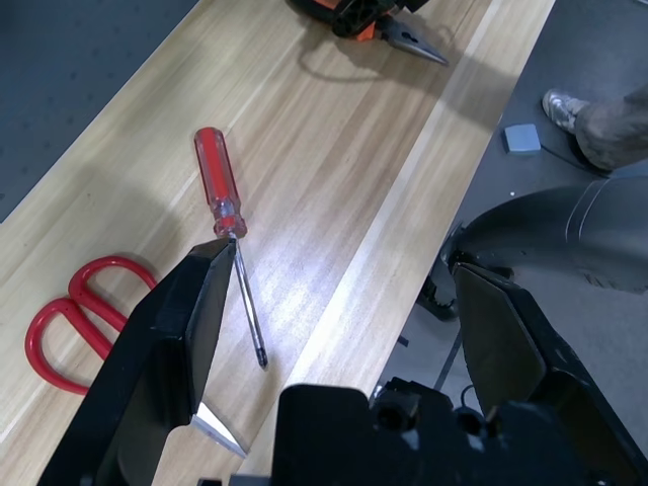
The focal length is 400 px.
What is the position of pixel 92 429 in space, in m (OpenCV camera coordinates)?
(-0.037, 0.029, 0.063)

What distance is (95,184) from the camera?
310 millimetres

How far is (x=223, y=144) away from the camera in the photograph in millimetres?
305

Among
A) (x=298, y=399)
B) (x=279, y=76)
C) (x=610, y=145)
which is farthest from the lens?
(x=610, y=145)

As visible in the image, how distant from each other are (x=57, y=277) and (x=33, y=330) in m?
0.040

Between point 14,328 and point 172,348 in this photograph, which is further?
point 14,328

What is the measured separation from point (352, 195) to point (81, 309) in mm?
212

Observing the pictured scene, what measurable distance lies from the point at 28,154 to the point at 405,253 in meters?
0.271

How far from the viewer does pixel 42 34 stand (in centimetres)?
24.9

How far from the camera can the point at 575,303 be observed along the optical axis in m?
1.068

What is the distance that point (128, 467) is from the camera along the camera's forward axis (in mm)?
67

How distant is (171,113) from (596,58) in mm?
1478

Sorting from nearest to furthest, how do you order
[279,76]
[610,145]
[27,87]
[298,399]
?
[298,399]
[27,87]
[279,76]
[610,145]

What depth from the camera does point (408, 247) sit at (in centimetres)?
28.3

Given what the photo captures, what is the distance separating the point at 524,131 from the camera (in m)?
1.156

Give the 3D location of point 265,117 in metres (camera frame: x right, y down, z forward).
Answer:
(-0.046, -0.104, 0.324)

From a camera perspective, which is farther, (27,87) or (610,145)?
(610,145)

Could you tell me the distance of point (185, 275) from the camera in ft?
0.322

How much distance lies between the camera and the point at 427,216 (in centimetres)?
29.0

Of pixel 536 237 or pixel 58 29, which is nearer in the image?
pixel 58 29

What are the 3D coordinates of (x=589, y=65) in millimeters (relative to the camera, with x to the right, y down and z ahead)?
(864, -582, 1267)

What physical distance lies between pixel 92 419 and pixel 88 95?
305 mm

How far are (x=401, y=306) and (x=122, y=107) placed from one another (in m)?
0.274
